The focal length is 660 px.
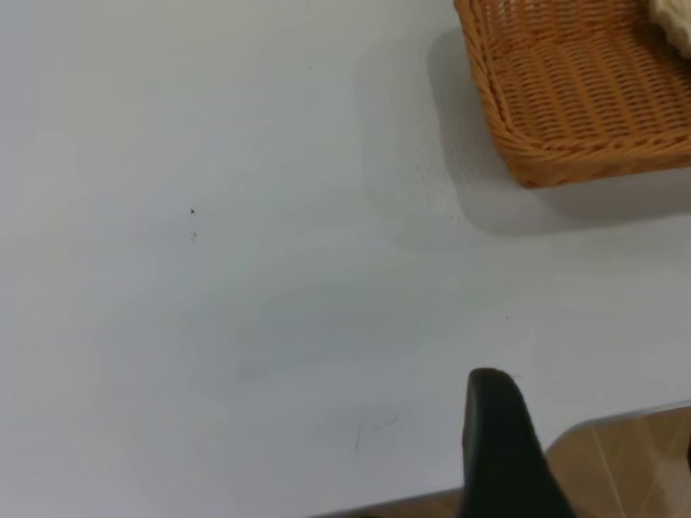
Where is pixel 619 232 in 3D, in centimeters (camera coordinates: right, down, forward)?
(18.9, -2.4, 47.3)

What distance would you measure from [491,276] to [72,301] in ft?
0.97

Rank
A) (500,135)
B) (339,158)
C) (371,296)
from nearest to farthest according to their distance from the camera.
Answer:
(500,135) < (371,296) < (339,158)

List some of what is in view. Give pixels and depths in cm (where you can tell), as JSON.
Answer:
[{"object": "basket", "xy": [572, 108], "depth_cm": 50.5}, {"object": "bread", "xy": [676, 22]}]

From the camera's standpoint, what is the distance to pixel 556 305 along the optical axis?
451 millimetres

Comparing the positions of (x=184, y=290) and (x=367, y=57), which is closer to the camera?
(x=184, y=290)

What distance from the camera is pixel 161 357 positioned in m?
0.45

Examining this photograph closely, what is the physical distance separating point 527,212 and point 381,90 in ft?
0.52

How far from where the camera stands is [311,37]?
56.8 cm

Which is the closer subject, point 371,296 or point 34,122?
point 371,296

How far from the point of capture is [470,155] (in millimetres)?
508

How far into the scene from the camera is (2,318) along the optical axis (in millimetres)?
470

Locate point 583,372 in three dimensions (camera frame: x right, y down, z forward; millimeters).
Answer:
(149, 69, 430)

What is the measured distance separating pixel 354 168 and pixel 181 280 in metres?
0.15

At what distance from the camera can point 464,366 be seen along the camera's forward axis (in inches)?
17.16

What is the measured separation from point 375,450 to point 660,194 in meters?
0.28

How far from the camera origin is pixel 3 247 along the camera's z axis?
494mm

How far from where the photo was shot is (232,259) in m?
0.48
